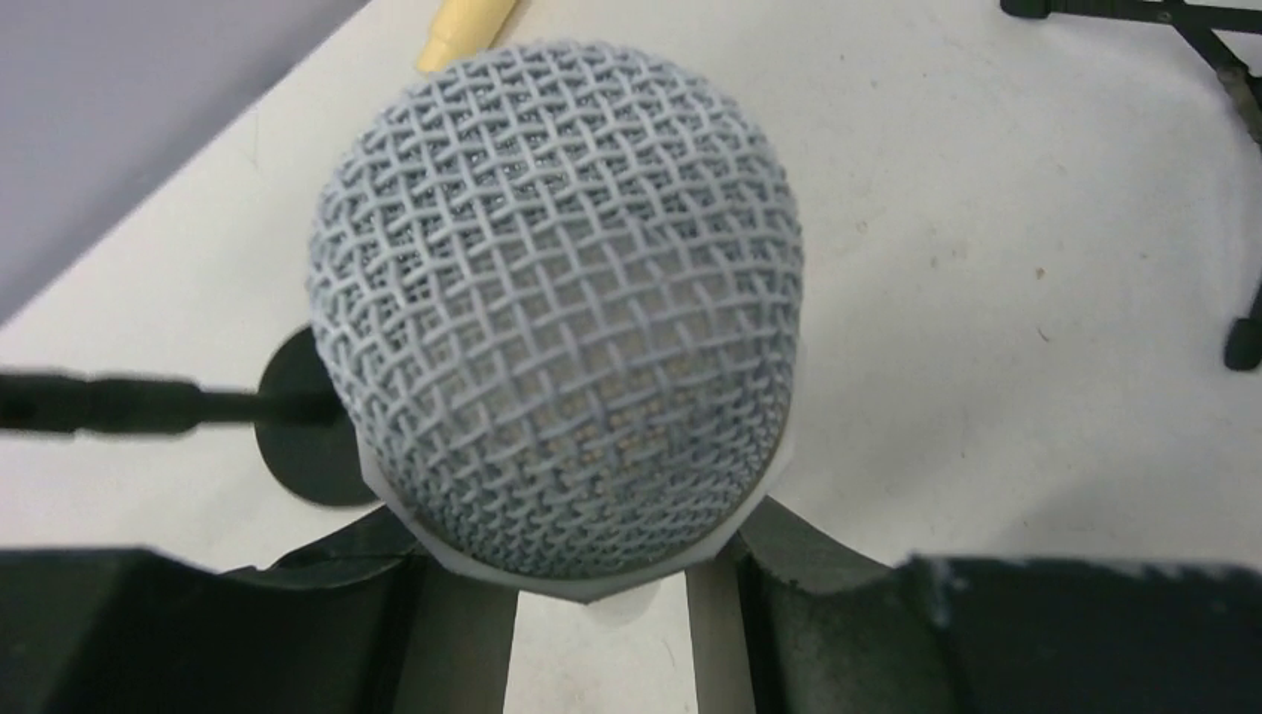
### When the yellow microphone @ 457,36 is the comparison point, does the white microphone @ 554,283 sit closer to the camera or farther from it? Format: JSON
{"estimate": "closer"}

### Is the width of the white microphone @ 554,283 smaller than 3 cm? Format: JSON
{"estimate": false}

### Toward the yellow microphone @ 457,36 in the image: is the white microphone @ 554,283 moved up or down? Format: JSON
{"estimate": "up"}

